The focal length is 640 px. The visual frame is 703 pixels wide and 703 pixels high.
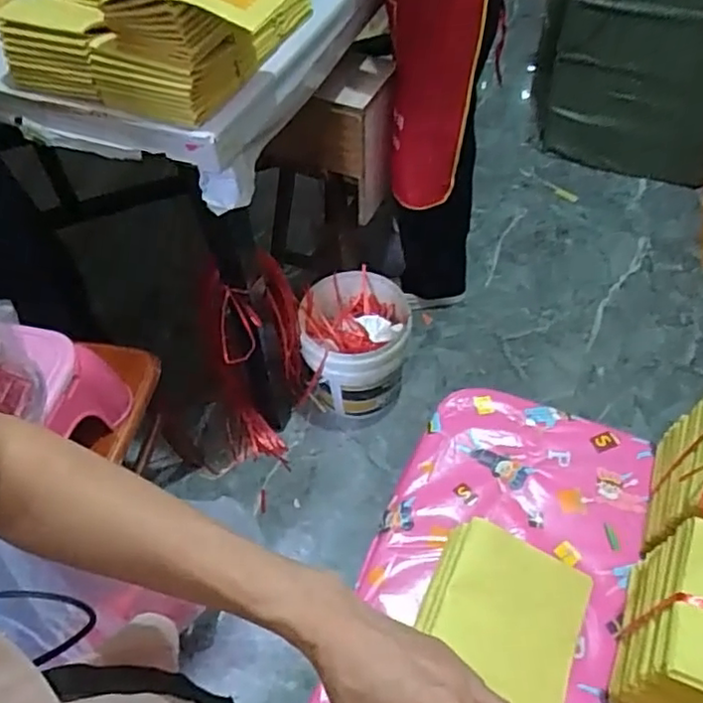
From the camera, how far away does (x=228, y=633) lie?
1.278m

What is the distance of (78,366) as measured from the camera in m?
0.984

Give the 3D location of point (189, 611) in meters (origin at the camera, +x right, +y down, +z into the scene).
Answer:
(-0.284, 0.454, 1.121)

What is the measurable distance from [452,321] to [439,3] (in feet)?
2.476

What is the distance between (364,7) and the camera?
3.811ft

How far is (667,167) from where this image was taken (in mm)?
1818

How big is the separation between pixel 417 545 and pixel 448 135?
0.952 metres

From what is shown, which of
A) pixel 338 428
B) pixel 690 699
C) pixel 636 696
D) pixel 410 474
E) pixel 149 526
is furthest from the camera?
pixel 338 428

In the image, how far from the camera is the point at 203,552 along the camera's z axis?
368mm

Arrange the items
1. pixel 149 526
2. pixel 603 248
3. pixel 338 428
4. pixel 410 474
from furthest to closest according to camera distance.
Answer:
1. pixel 603 248
2. pixel 338 428
3. pixel 410 474
4. pixel 149 526

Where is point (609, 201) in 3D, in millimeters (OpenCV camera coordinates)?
(750, -438, 1869)

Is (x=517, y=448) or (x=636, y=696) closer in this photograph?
(x=636, y=696)

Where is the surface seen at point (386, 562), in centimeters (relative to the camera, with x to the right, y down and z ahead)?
(3.3, 19.8, 60.3)

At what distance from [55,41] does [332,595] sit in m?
0.867

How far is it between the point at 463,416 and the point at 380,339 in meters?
0.693

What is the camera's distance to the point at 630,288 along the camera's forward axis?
1.694 metres

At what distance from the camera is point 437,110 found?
128.1cm

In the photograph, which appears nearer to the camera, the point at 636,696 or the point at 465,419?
the point at 636,696

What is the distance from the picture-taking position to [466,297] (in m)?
1.708

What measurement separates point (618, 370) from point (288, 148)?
939 mm

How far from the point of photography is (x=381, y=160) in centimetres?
136.1

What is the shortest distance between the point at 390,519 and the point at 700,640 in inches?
10.80
